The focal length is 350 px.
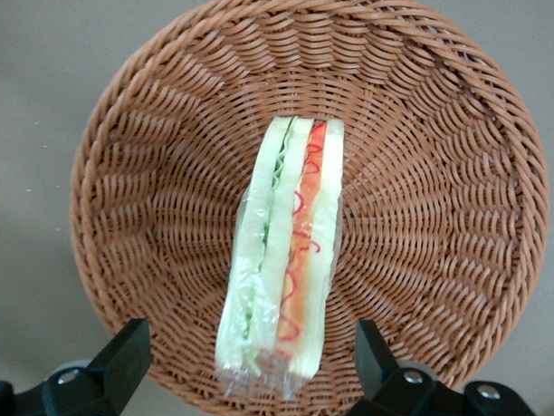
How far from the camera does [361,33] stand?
0.665 feet

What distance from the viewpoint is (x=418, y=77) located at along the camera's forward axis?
212 millimetres

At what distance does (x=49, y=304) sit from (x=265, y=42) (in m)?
0.28

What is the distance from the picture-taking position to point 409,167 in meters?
0.24

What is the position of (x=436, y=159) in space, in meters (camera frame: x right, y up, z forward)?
(0.112, 0.034, 0.244)

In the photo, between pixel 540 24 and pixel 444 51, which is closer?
pixel 444 51

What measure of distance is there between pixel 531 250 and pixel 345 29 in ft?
0.57

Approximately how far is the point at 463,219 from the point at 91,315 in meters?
0.31

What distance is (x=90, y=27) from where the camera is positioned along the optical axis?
24.5 cm

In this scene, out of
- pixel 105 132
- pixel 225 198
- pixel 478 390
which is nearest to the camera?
pixel 478 390

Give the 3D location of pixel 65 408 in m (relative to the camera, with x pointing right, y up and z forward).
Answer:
(-0.054, -0.051, 0.090)

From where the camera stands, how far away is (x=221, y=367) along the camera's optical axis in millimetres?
168

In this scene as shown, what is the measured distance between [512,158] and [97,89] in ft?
0.91

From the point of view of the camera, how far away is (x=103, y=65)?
0.25 m

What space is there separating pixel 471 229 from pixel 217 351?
0.612 ft

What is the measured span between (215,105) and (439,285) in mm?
209

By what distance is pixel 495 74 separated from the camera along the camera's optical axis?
0.615 ft

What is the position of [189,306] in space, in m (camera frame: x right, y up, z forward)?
(-0.069, -0.079, 0.279)

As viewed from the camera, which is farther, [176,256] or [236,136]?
[176,256]

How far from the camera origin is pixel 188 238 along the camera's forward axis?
265mm

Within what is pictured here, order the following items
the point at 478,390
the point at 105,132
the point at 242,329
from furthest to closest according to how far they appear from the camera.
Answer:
the point at 105,132 > the point at 242,329 > the point at 478,390

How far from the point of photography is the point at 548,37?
234mm
